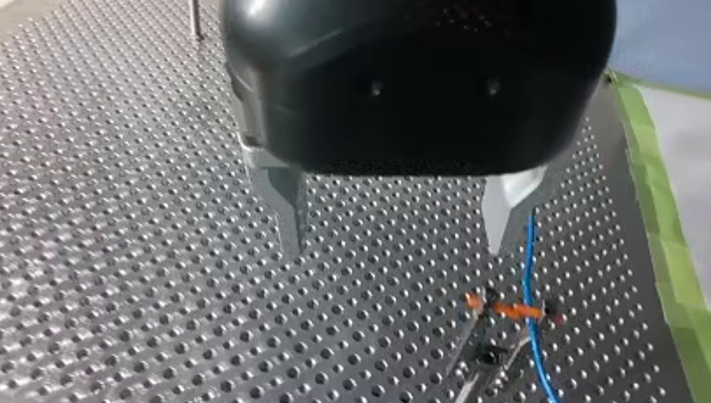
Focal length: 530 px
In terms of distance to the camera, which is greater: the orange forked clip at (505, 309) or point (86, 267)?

point (86, 267)

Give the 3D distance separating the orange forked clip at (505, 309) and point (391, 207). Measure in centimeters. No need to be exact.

29 cm

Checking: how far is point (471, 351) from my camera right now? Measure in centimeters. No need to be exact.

25 cm

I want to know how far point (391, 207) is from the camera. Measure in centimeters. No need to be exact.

51 cm

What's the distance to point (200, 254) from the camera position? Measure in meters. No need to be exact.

0.44 m

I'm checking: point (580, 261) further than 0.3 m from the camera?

yes

